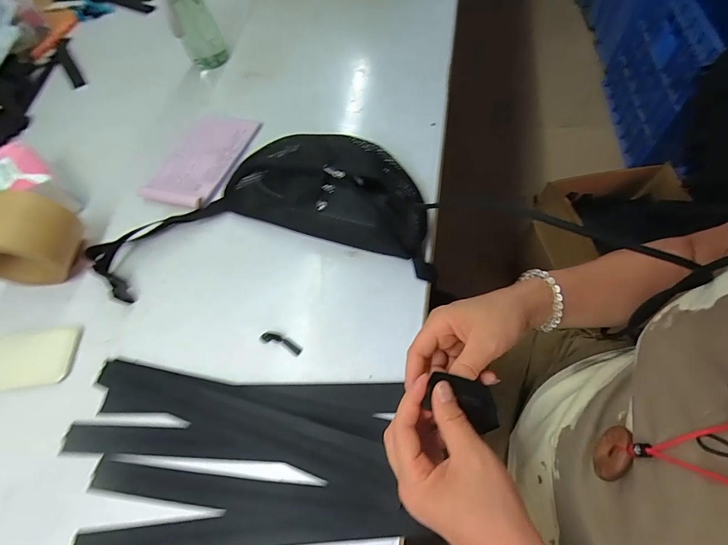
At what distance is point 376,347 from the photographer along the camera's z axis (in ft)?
1.35

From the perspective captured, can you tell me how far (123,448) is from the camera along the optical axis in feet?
1.25

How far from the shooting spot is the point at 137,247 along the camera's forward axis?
495 millimetres

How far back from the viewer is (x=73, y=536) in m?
0.35

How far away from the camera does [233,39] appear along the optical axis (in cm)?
108.6

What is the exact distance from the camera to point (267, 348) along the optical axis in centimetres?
41.5

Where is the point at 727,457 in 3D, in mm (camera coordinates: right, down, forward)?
(183, 93, 183)

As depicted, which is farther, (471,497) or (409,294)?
(409,294)

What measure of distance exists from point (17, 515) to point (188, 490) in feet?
0.56

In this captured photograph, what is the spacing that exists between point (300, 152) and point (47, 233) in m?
0.32

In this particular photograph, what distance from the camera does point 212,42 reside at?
66.4 centimetres

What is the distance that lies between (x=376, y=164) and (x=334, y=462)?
1.117ft

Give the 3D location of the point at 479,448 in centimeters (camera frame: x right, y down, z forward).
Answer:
(8.2, 12.5, 26.0)

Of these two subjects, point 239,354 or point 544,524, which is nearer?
point 544,524

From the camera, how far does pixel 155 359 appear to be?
42.4 centimetres

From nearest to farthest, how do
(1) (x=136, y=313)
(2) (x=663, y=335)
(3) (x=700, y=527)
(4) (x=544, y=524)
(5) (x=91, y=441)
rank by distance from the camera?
(3) (x=700, y=527)
(2) (x=663, y=335)
(4) (x=544, y=524)
(5) (x=91, y=441)
(1) (x=136, y=313)

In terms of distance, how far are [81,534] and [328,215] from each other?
39.3 cm

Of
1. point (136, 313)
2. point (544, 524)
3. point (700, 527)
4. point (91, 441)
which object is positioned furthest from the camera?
point (136, 313)

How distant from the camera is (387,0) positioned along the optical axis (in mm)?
874

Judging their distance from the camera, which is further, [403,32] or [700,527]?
[403,32]

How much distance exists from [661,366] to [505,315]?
11.3 cm

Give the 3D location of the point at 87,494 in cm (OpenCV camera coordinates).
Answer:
(-27.0, 21.6, 36.4)
